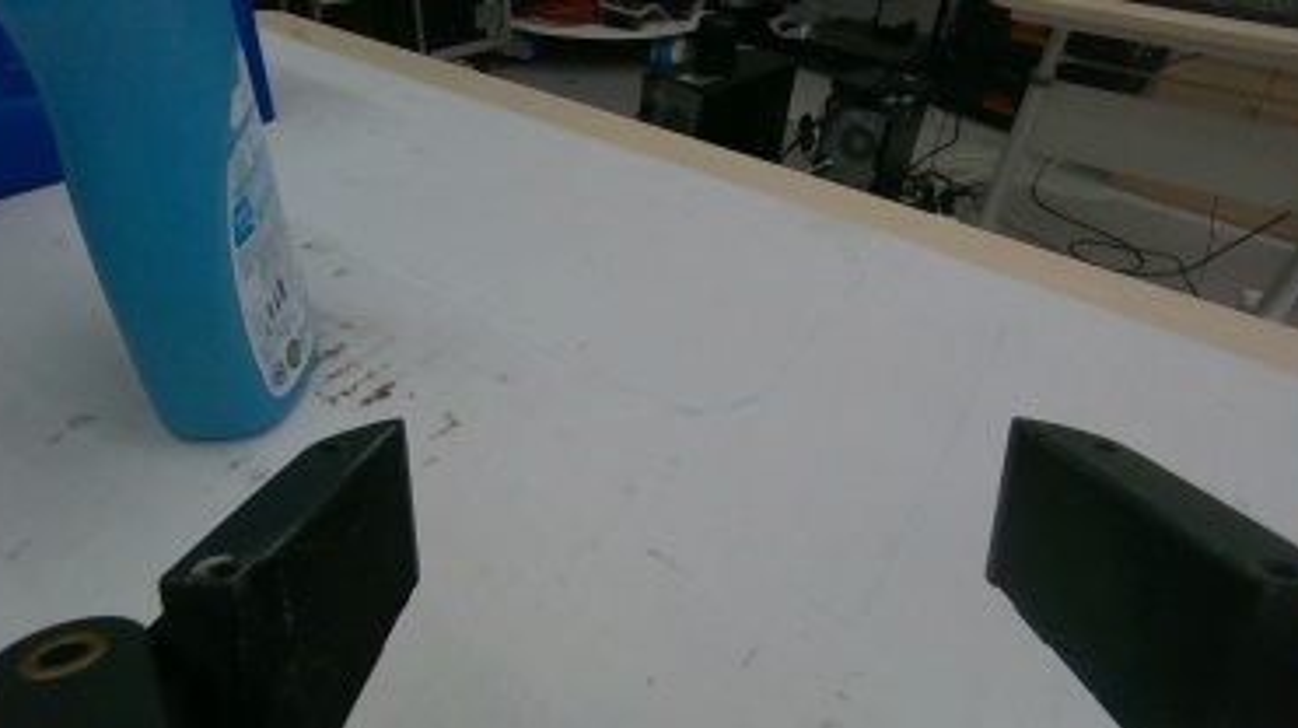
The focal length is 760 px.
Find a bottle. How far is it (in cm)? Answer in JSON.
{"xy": [134, 64], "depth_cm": 18.8}
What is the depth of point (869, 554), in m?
0.244
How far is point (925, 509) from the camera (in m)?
0.262
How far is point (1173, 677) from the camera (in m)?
0.073
